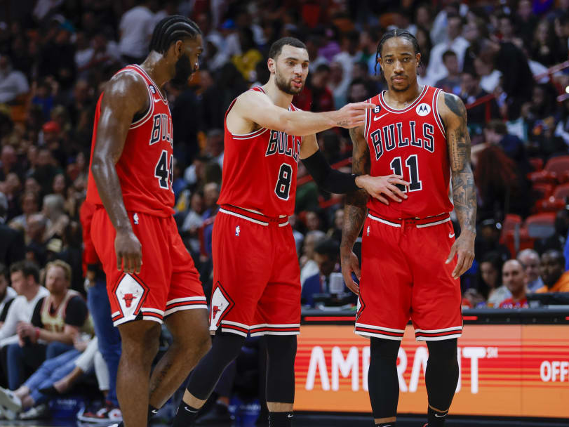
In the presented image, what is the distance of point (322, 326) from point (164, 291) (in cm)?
611

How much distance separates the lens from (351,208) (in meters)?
11.0

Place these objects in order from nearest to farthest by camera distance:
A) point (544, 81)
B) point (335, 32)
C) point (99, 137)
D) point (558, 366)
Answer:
1. point (99, 137)
2. point (558, 366)
3. point (544, 81)
4. point (335, 32)

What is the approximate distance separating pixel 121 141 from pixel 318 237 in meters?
9.64

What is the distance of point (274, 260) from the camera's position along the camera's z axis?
10.4 metres

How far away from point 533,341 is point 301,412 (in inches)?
87.9

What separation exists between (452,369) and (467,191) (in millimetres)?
1010

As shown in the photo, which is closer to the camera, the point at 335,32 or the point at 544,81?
the point at 544,81

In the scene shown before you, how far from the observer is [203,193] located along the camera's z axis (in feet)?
78.0

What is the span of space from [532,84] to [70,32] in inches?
616

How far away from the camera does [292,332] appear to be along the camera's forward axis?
10320 mm

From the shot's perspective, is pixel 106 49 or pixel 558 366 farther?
pixel 106 49

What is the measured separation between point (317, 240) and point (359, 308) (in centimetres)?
794

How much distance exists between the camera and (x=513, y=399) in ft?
45.5

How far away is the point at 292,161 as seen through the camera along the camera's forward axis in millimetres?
10680

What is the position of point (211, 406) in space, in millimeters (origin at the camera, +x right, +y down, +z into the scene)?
(-661, 1744, 16332)

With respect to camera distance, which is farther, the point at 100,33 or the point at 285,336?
the point at 100,33

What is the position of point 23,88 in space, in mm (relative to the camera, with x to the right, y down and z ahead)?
(-5432, -2592, 37560)

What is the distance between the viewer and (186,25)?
968 centimetres

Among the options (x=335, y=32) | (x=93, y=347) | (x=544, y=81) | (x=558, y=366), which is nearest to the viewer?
(x=558, y=366)

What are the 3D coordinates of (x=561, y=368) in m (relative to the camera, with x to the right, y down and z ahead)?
(2.09, 1.17, 13.61)

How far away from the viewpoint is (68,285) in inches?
729

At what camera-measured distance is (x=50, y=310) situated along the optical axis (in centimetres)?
1842
